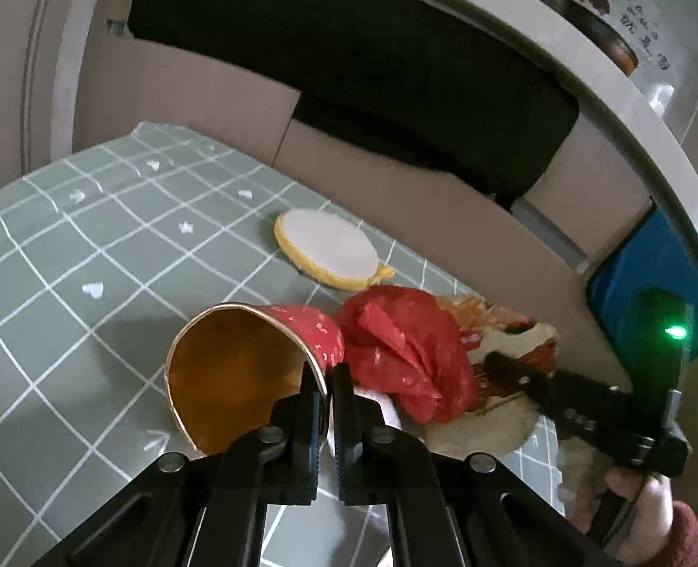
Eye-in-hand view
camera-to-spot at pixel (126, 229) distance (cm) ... 19.6
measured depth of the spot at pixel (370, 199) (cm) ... 38.4
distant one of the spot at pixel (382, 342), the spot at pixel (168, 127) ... spot at pixel (168, 127)
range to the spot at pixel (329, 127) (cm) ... 34.3
